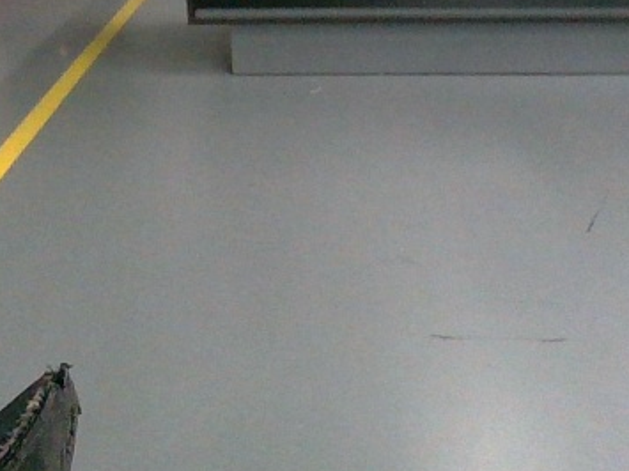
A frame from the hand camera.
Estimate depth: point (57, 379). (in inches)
About 3.8in

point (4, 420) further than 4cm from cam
Yes

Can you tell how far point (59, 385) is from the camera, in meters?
About 0.094m

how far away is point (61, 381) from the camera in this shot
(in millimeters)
About 96mm

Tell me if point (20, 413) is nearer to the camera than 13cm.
Yes

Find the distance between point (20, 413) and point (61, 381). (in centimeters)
About 1.0cm

